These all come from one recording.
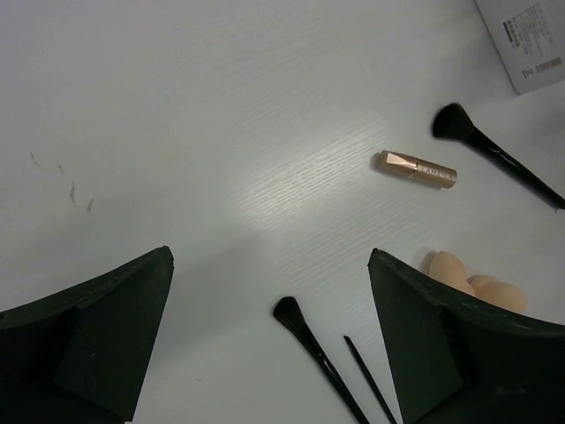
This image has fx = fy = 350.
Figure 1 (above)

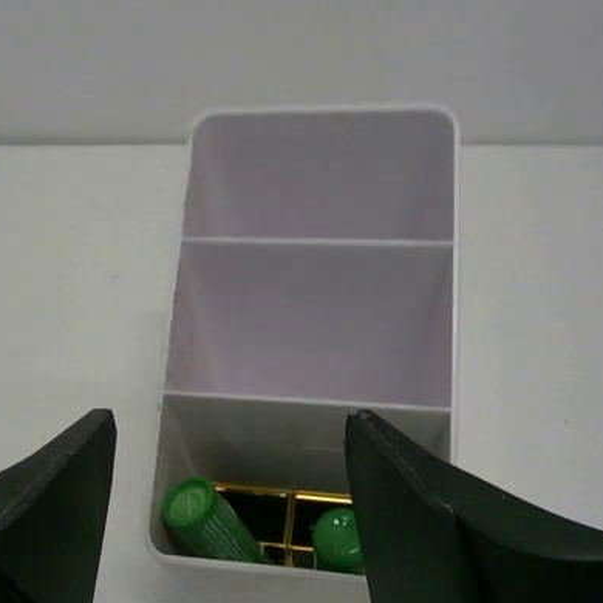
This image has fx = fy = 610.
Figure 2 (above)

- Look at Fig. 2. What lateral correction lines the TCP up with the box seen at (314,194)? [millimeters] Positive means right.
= +34
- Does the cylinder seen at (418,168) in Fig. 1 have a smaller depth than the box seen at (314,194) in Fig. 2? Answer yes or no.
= No
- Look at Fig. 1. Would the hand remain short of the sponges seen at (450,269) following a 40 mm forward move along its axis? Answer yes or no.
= Yes
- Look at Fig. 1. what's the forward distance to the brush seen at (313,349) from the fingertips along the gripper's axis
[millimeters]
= 29
